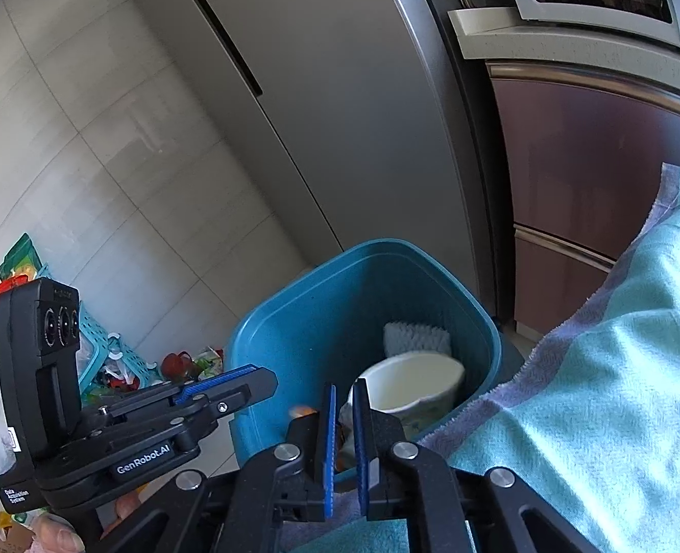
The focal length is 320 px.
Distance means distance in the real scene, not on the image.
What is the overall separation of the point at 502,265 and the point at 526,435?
624 mm

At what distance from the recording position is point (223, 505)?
2.21 inches

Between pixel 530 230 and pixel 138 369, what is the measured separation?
127.2 cm

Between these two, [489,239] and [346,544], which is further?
[489,239]

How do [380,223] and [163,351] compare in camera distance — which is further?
[163,351]

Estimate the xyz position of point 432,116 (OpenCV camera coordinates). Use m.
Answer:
(0.135, -0.243, 0.412)

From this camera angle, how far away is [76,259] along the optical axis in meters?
0.85

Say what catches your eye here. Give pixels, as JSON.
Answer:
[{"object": "teal towel", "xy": [618, 399]}]

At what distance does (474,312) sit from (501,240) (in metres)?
0.48

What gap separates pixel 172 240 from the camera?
1080mm

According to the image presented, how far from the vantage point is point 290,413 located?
0.934ft

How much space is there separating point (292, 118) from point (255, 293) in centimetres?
87.6

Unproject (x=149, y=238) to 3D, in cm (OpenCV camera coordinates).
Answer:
(-71.3, -16.3, 102.0)

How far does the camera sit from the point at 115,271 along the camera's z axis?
3.173 ft

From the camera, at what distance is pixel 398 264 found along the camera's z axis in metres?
0.28

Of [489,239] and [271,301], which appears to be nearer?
[271,301]

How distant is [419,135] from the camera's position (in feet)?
1.51

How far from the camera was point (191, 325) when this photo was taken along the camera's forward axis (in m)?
1.23
